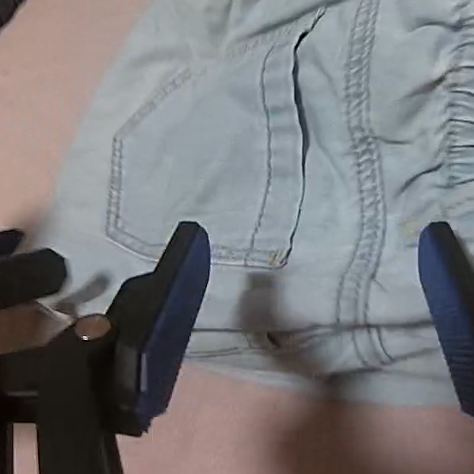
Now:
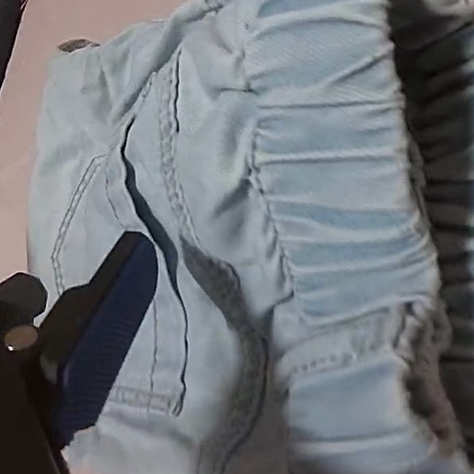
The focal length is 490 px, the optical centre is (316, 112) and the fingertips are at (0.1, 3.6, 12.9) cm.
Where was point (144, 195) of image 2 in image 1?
[303, 87]
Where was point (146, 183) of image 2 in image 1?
[312, 77]
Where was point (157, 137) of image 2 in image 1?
[345, 44]
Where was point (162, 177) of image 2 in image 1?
[345, 71]
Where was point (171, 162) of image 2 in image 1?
[361, 61]
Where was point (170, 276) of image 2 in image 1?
[301, 157]
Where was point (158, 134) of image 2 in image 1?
[347, 41]
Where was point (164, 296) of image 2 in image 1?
[286, 172]
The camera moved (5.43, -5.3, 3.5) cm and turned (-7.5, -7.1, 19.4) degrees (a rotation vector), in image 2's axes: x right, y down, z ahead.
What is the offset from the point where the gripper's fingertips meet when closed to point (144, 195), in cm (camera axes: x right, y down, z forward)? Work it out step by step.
Same point in image 1: (303, 87)
Lens distortion: large, but it has little effect on this depth
Without the rotation = (303, 87) rotated by (7.5, 7.1, -19.4) degrees = (344, 18)
Parallax in x = 344 - 144 = 200 px
Pixels from centre = 344 - 316 = 28 px
Depth = (focal length * move right - pixels from centre * move ahead) / parallax = (490 * 5.43 - 28 * 3.5) / 200 = (2660.7 - 98) / 200 = 2562.7 / 200 = 12.8 cm
Right of the camera ≈ -4.7 cm
Down from the camera ≈ 2.3 cm
From the fingertips = (right, down, depth) - fingertips = (-4.7, 2.3, 12.8) - (0.1, 3.6, 12.9) = (-4.8, -1.3, -0.1) cm
Between the fingers? maybe
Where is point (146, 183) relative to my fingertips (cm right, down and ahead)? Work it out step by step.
Same point in image 1: (312, 77)
Lens distortion: small
Without the rotation = (312, 77) rotated by (7.5, 7.1, -19.4) degrees = (350, 5)
Parallax in x = 350 - 146 = 204 px
Pixels from centre = 350 - 316 = 34 px
Depth = (focal length * move right - pixels from centre * move ahead) / parallax = (490 * 5.43 - 34 * 3.5) / 204 = (2660.7 - 119) / 204 = 2541.7 / 204 = 12.5 cm
Right of the camera ≈ -4.6 cm
Down from the camera ≈ 1.9 cm
From the fingertips = (right, down, depth) - fingertips = (-4.6, 1.9, 12.5) - (0.1, 3.6, 12.9) = (-4.7, -1.7, -0.4) cm
Between the fingers? maybe
